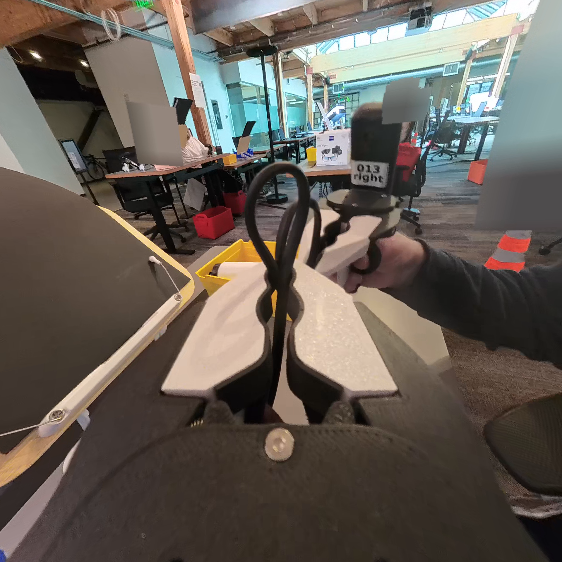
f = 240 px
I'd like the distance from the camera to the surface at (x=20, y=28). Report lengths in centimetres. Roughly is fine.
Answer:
approximately 405 cm
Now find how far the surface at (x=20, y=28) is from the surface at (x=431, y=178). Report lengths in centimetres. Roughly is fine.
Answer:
approximately 759 cm
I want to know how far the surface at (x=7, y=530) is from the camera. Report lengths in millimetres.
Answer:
approximately 299 mm
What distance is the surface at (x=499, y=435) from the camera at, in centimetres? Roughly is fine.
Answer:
approximately 27 cm
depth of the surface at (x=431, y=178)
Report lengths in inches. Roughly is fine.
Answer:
approximately 167 in
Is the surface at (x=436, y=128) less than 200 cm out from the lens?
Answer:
no
